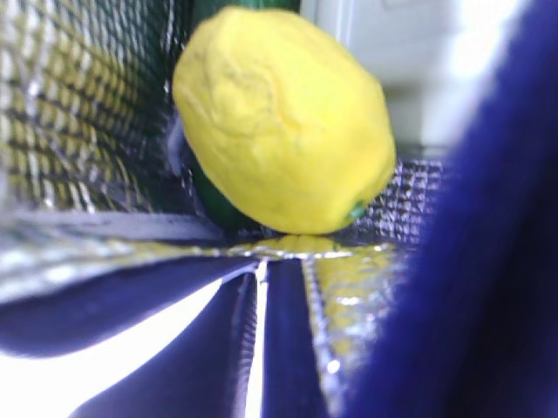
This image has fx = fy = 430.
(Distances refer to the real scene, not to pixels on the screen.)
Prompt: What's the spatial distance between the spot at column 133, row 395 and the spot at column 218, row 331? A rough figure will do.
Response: The distance from the spot at column 133, row 395 to the spot at column 218, row 331 is 2cm.

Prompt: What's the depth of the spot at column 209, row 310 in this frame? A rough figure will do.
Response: The spot at column 209, row 310 has a depth from the camera of 9cm.

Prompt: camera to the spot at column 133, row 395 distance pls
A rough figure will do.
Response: By my estimate, the spot at column 133, row 395 is 6cm from the camera.

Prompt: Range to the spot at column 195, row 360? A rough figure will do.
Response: The photo places the spot at column 195, row 360 at a depth of 7cm.

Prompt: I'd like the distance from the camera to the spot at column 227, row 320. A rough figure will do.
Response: The z-distance from the camera to the spot at column 227, row 320 is 8cm.

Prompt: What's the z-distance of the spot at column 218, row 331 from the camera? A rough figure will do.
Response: From where the picture was taken, the spot at column 218, row 331 is about 8cm away.

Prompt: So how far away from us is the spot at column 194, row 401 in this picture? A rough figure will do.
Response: Along the camera's viewing axis, the spot at column 194, row 401 is 6cm out.

